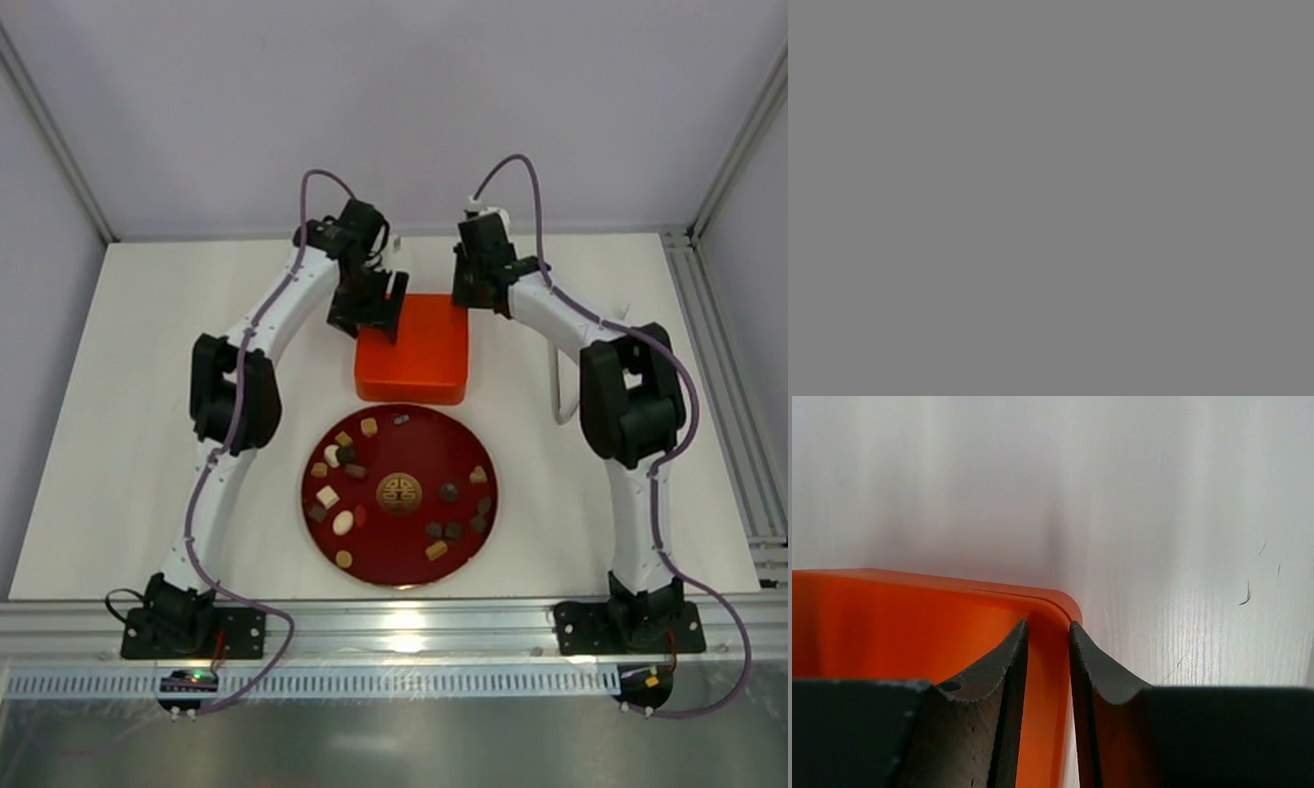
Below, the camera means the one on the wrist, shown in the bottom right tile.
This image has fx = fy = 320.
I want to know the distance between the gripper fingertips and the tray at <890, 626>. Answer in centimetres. 8.1 centimetres.
